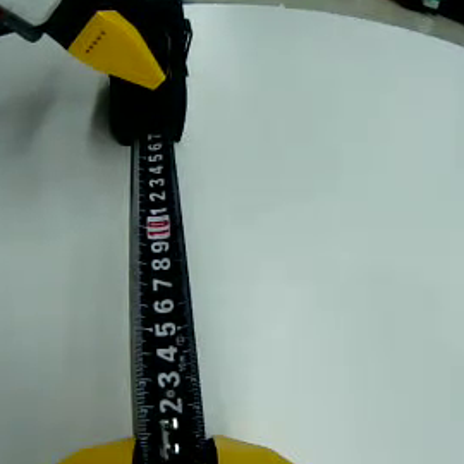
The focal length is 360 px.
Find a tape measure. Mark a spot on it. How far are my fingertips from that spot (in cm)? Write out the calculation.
Where the fingertips would meet: pixel (193, 433), depth ≈ 12.5 cm
Tape measure: pixel (169, 427), depth ≈ 11.2 cm
Ahead = object depth - fingertip depth = 11.2 - 12.5 = -1.3 cm
Right of the fingertips ≈ -0.8 cm
Down from the fingertips ≈ -0.9 cm
Straight-line distance = √(ahead² + right² + down²) = √((-1.3)² + (-0.8)² + (-0.9)²) = 1.8 cm
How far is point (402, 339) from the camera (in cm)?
14.4
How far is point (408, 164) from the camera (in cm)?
20.5
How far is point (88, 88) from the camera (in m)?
0.254
